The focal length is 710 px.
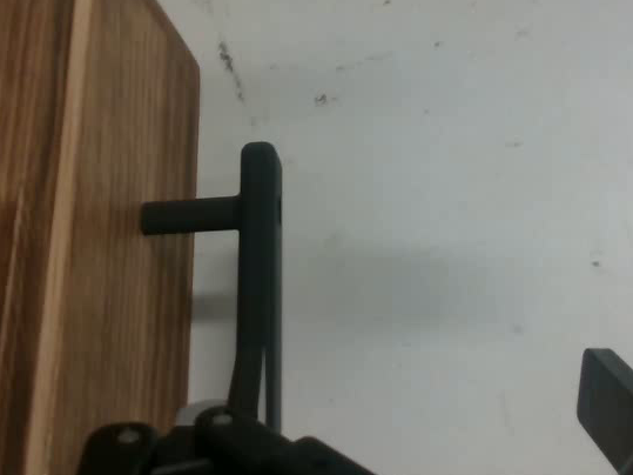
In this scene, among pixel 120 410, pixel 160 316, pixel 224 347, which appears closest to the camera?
pixel 120 410

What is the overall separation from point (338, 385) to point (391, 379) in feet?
0.077

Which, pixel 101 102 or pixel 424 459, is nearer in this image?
pixel 101 102

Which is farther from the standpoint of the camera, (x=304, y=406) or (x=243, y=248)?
(x=304, y=406)

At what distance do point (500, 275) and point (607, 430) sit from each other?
160mm

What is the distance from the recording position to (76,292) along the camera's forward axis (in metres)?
0.227

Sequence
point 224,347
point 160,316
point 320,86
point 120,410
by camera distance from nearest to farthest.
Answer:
point 120,410 < point 160,316 < point 224,347 < point 320,86

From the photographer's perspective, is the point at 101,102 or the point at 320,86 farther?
the point at 320,86

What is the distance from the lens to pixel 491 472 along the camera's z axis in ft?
0.961

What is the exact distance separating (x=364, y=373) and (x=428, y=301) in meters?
0.043

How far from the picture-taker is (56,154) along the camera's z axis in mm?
228

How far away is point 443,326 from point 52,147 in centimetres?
17.9

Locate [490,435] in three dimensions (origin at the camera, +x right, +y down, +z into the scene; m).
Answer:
(0.072, 0.082, 0.298)

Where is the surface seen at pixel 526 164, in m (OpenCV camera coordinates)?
(0.097, -0.034, 0.332)

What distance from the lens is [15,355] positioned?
0.206m

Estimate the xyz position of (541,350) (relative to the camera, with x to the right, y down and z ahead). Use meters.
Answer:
(0.095, 0.048, 0.305)

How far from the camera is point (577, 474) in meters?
0.287

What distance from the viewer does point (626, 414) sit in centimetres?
15.1

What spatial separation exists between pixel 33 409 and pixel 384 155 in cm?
20.3

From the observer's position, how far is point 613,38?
34.4 centimetres

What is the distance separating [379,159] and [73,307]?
0.173 m

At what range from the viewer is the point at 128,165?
27.4cm

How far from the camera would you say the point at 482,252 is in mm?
323
